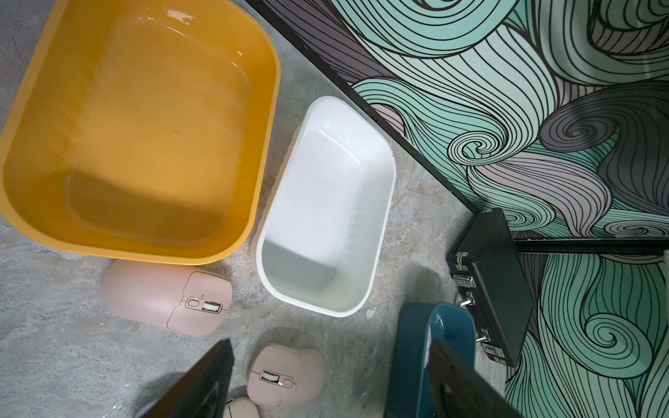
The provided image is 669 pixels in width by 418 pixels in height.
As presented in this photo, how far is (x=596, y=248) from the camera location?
632mm

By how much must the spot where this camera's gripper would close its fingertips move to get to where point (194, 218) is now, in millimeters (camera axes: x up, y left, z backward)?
(45, 147, -160)

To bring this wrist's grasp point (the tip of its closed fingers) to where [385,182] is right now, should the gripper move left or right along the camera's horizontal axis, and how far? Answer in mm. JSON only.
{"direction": "right", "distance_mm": 85}

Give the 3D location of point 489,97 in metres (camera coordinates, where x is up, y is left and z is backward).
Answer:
(0.180, -0.264, -0.387)

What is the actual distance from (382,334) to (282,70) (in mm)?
420

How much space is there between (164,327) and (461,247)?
21.17 inches

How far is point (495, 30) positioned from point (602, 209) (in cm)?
51.6

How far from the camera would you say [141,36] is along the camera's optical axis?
23.9 cm

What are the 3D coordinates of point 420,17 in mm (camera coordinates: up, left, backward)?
(248, -122, -316)

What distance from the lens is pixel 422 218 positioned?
48.8 centimetres

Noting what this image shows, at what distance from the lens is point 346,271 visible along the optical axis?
346mm

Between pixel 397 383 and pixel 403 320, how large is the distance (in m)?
0.091

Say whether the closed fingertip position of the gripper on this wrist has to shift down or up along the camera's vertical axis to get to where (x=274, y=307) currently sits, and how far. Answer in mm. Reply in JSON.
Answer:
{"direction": "down", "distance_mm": 62}

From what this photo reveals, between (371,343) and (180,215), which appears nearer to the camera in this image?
(180,215)

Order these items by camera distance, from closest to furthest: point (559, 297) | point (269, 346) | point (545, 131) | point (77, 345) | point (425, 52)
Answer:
point (77, 345) < point (269, 346) < point (425, 52) < point (545, 131) < point (559, 297)

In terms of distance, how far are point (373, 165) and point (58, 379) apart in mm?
400

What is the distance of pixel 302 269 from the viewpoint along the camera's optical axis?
1.064ft

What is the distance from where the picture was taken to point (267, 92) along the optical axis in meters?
0.265

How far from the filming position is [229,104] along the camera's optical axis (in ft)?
0.932

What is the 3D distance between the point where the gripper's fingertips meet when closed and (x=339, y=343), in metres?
0.285

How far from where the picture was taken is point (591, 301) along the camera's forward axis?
61.1 centimetres

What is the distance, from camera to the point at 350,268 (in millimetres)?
344

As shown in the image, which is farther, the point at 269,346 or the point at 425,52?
the point at 425,52

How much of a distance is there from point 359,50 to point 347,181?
7.76 inches

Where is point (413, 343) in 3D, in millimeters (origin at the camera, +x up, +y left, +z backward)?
(-197, -134, -379)

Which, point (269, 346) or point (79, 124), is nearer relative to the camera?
point (79, 124)

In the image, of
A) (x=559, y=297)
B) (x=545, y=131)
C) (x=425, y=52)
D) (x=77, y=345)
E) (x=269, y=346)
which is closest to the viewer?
(x=77, y=345)
